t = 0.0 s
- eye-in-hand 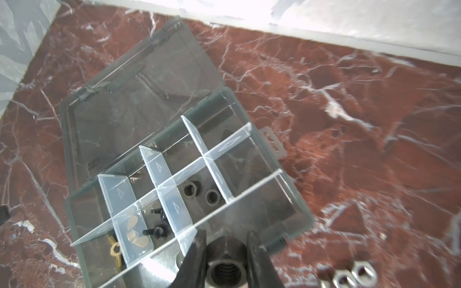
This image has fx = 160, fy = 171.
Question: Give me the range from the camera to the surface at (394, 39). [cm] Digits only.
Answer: 25.1

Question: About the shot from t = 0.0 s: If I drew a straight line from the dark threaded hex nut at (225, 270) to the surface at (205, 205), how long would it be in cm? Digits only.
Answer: 18.8

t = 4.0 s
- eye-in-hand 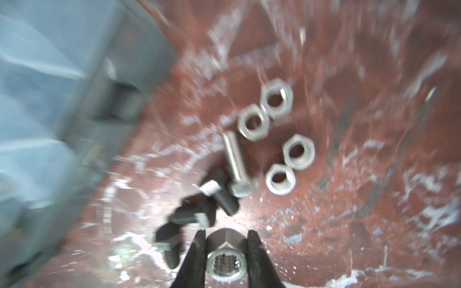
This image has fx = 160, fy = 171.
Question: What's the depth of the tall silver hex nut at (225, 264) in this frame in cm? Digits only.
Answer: 7.0

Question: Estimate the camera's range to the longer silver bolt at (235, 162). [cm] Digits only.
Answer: 13.5

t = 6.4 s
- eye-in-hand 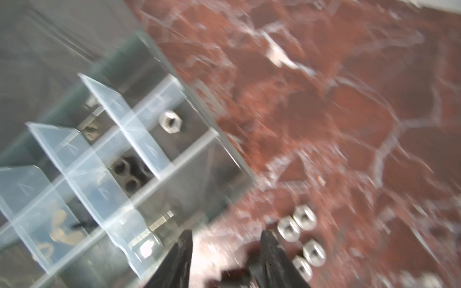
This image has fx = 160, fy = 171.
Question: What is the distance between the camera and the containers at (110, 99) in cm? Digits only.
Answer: 17.8

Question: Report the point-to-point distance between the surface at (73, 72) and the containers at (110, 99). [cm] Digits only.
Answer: 10.3

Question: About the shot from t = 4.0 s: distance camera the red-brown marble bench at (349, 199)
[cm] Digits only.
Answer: 14.2

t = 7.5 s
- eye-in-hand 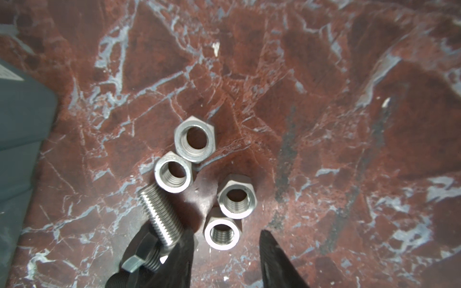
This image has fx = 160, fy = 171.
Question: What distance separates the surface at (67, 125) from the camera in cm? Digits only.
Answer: 10.8

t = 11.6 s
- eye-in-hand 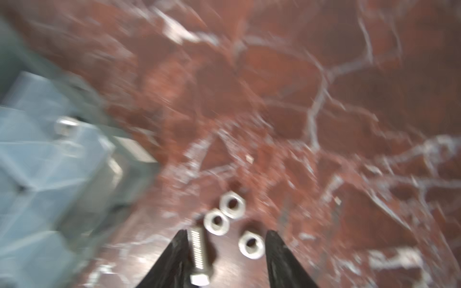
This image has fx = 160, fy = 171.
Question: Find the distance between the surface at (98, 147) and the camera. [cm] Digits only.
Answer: 17.0

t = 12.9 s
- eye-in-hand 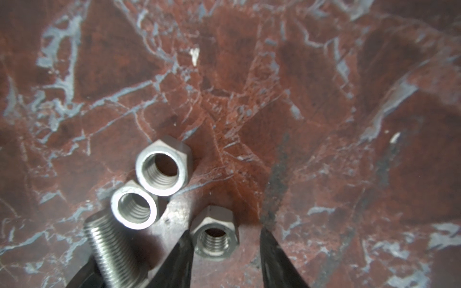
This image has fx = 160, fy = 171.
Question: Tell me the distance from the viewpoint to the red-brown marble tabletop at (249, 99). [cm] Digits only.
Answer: 7.7

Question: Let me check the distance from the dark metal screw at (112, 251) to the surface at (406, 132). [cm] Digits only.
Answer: 15.9

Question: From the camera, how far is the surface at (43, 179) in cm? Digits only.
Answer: 9.1

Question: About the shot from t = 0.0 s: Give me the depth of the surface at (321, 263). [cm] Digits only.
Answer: 21.2

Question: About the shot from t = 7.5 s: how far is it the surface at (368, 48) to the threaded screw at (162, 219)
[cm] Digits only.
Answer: 15.2

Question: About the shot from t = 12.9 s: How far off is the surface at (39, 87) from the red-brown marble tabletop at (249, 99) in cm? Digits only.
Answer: 10.1

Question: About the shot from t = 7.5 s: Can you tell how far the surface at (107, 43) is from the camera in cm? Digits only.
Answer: 9.5

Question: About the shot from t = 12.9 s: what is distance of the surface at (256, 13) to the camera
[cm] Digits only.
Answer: 6.8

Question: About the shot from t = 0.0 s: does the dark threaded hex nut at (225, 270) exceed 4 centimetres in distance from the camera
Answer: yep

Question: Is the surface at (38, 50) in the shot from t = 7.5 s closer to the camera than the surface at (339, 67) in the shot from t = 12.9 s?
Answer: nope

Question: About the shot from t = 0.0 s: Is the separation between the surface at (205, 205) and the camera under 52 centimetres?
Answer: yep

